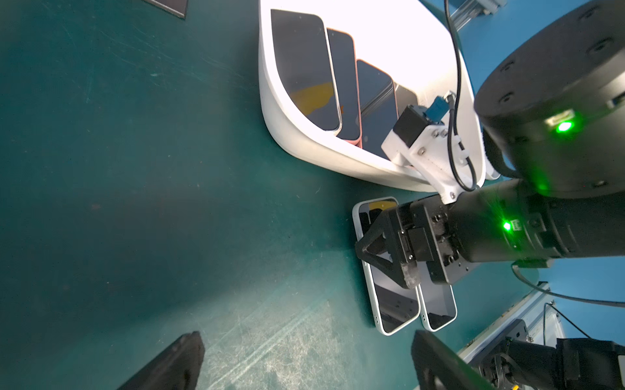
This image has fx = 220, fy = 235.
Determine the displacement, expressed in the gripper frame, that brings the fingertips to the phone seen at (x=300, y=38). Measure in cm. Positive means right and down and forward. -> [-0.8, -13.7, 22.9]
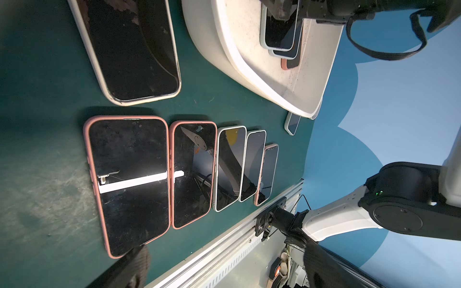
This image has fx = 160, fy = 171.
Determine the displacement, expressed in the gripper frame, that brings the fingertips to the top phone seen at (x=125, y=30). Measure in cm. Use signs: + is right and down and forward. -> [-8.6, -11.5, 10.4]
